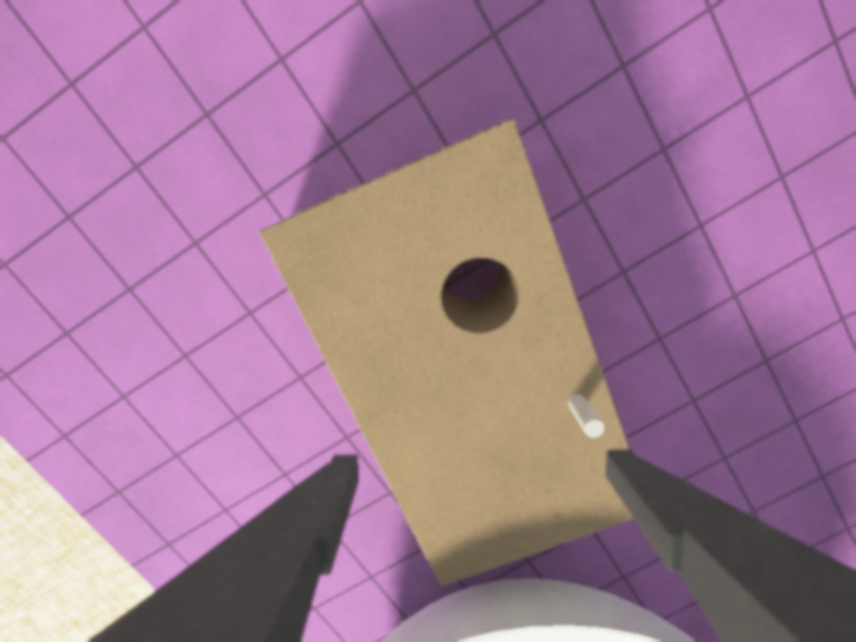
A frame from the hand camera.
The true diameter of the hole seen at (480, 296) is 0.027 metres.
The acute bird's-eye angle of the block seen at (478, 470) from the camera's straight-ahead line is 20°.
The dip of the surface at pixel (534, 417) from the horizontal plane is 0°.
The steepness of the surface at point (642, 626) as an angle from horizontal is 79°.
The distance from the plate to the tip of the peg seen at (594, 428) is 0.020 metres.
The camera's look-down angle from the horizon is 73°.
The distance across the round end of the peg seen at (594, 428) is 0.006 metres.
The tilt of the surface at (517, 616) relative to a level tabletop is 80°.
